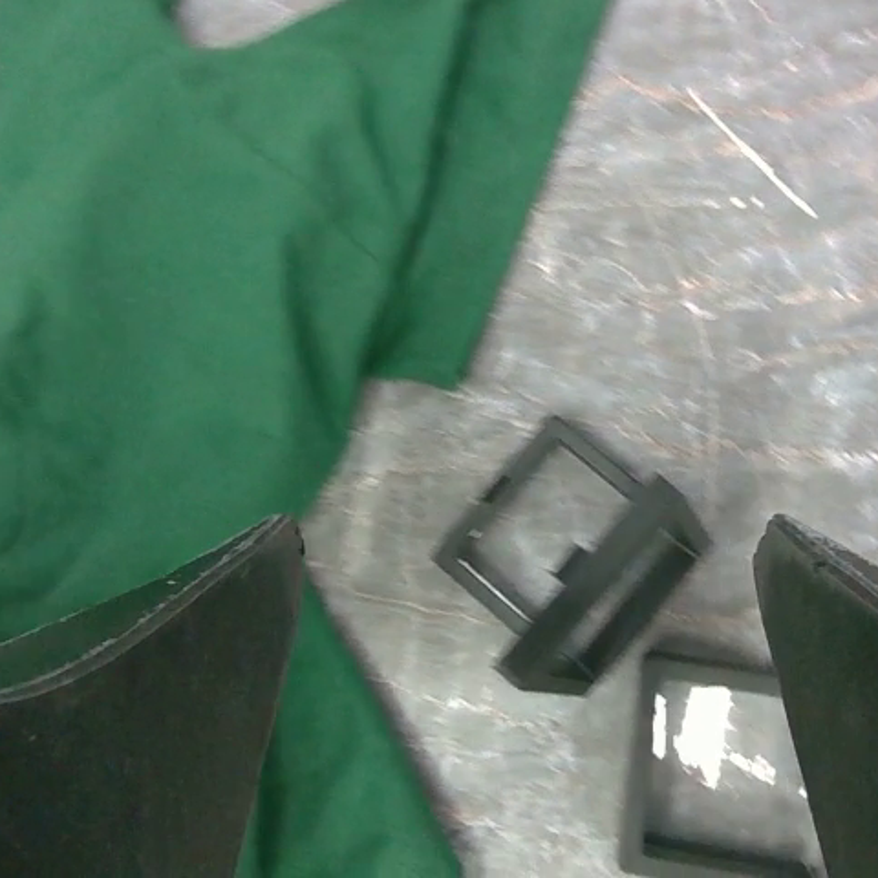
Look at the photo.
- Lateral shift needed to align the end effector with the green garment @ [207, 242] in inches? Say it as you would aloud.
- five inches to the left
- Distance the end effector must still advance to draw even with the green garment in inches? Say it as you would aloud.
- seven inches
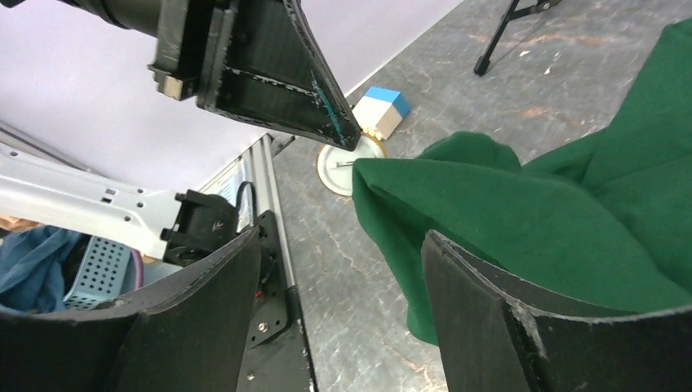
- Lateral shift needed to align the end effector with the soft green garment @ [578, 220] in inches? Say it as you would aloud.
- six inches to the right
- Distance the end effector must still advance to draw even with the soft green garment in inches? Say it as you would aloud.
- two inches
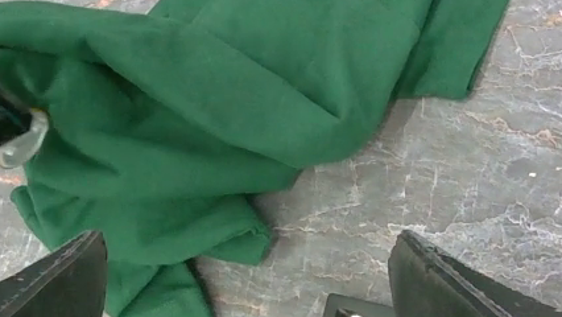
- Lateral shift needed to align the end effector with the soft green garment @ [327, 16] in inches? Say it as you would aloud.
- two inches to the right
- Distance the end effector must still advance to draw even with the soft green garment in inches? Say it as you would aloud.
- eight inches
